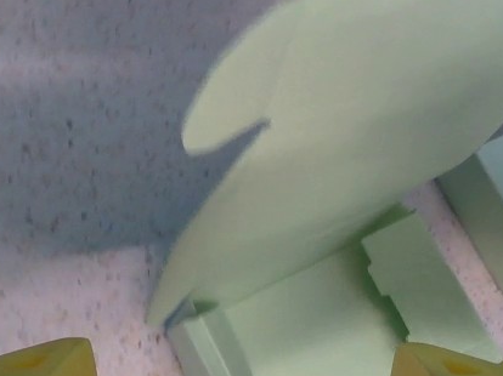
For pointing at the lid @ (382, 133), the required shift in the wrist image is up.
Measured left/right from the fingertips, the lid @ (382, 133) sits 2 in to the right.
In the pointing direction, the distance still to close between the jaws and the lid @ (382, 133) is 4 in.
